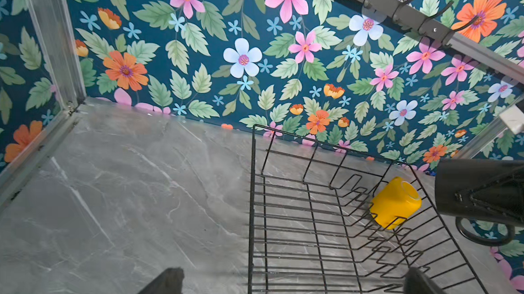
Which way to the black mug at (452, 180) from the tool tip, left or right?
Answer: right
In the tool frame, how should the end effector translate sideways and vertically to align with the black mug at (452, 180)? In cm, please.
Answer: right 22.3 cm, down 8.6 cm
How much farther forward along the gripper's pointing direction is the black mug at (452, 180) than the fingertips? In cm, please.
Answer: roughly 20.0 cm
